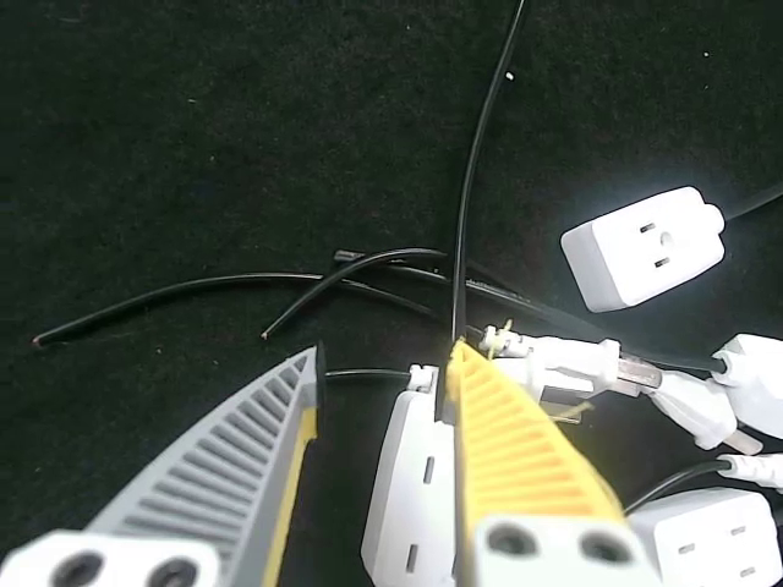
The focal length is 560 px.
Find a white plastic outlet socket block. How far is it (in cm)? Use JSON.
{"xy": [642, 250], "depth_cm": 17.6}
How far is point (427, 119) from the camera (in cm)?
18.8
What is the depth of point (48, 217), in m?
0.151
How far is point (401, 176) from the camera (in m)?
0.181
